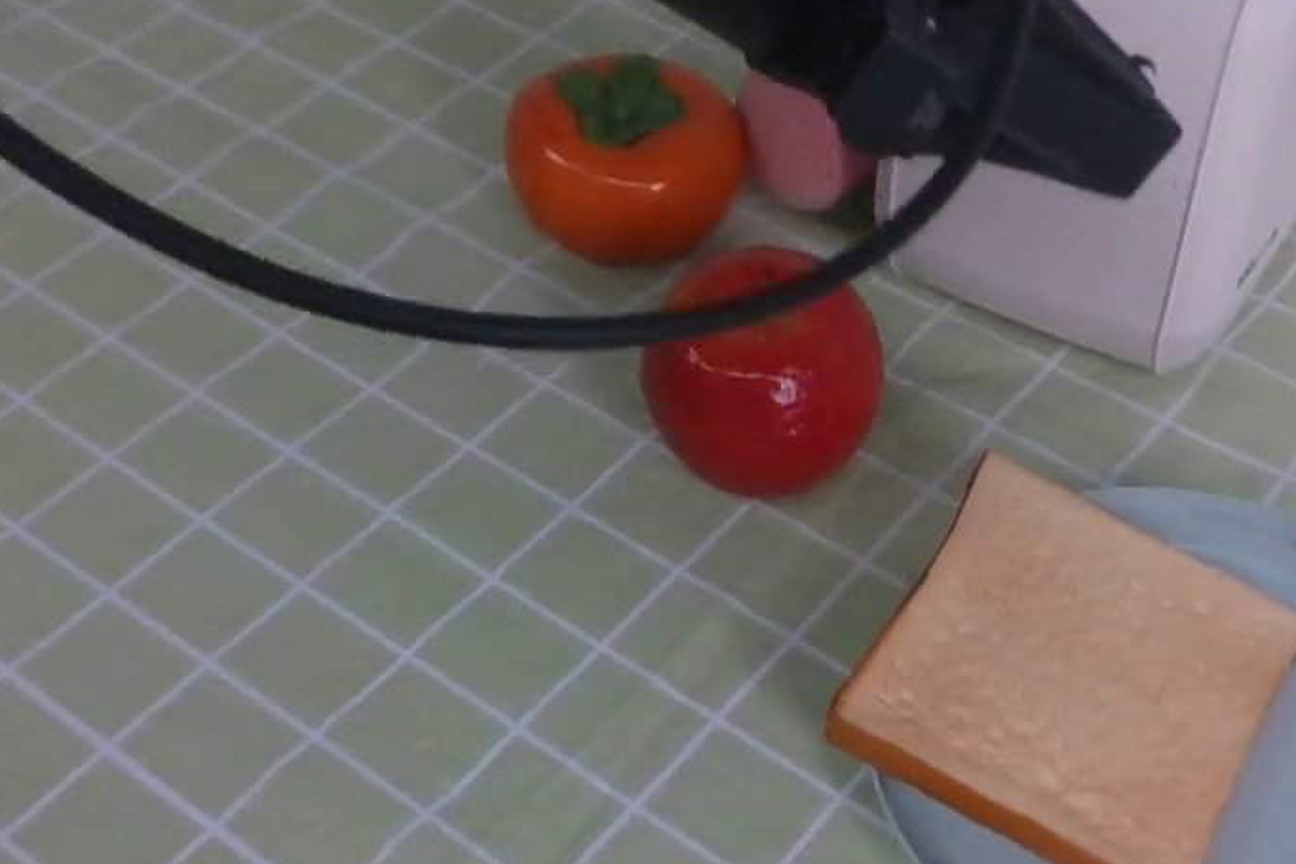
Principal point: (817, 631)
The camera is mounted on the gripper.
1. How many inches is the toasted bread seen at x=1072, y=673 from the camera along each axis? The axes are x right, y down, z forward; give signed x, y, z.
(2.9, 0.5, 19.7)
